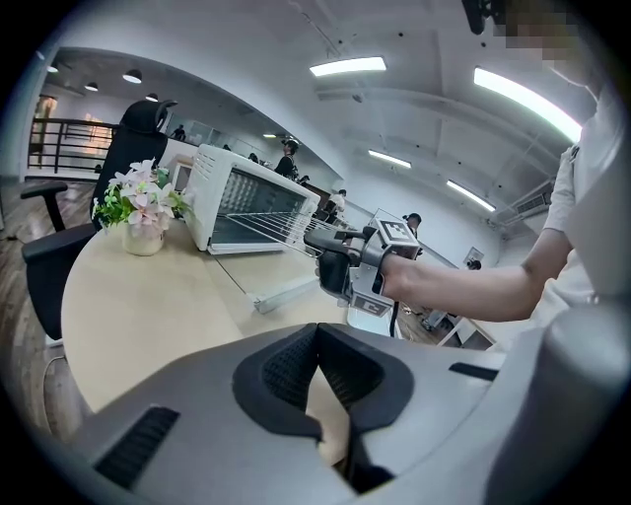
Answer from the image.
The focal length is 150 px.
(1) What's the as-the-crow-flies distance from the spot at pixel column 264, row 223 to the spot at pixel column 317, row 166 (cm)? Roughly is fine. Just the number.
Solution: 521
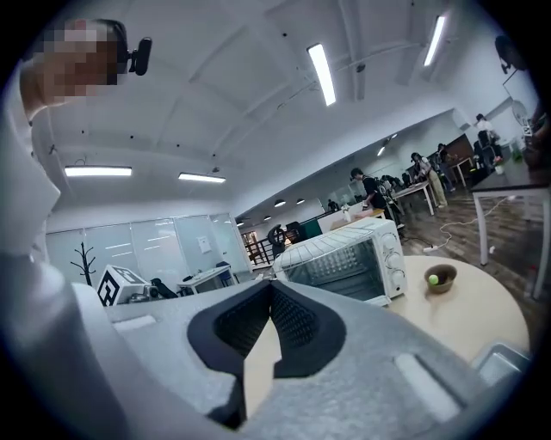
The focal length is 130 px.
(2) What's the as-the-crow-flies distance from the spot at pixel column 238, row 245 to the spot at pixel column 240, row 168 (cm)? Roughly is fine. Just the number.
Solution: 268
